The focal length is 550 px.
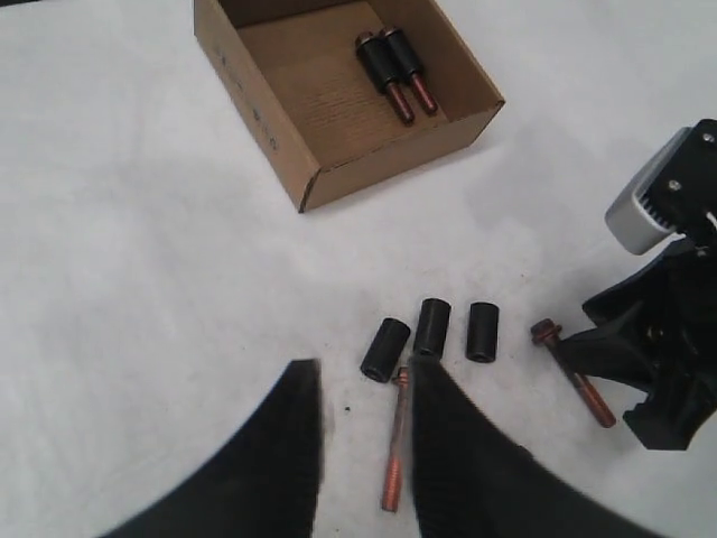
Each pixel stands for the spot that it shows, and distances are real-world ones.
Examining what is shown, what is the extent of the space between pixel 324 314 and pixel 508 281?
0.415 feet

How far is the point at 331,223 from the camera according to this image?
13.62 inches

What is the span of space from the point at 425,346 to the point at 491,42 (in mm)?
267

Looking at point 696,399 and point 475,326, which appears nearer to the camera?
point 696,399

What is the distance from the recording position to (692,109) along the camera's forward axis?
48.2 centimetres

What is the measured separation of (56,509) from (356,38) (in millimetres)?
349

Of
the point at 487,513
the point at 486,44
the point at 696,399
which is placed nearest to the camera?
the point at 487,513

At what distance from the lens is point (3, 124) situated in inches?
12.33

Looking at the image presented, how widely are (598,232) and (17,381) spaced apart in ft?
1.208

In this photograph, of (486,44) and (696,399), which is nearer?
(696,399)

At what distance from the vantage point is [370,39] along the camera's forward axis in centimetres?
40.2

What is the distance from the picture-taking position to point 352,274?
33.6 cm

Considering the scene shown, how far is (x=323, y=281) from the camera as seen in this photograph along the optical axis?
1.080ft

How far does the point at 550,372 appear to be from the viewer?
34.7 cm

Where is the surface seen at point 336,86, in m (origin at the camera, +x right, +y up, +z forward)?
(-0.016, 0.113, 0.396)

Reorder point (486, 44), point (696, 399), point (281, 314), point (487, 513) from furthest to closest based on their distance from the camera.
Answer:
point (486, 44) → point (281, 314) → point (696, 399) → point (487, 513)

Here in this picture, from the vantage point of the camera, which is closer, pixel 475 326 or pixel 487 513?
pixel 487 513

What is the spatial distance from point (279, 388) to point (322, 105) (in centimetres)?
31.0

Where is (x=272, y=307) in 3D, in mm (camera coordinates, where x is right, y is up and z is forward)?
(-49, -36, 315)

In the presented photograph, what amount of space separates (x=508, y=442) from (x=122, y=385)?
0.799 ft

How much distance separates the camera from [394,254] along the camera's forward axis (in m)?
0.350

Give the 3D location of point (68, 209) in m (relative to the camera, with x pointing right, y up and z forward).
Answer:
(-0.159, 0.020, 0.306)

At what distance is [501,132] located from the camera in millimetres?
412
